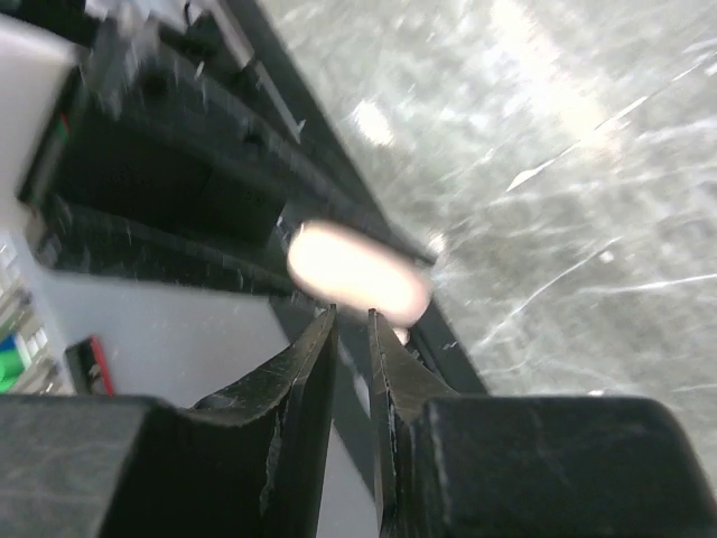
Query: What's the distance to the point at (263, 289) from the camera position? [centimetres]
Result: ~15.8 cm
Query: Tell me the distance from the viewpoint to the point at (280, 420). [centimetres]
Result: ~6.3 cm
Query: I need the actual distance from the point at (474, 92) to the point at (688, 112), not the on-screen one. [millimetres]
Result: ~152 mm
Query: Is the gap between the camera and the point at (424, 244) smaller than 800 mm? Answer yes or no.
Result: yes
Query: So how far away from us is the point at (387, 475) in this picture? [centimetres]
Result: ~5.5 cm
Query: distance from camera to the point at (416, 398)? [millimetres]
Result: ~77 mm
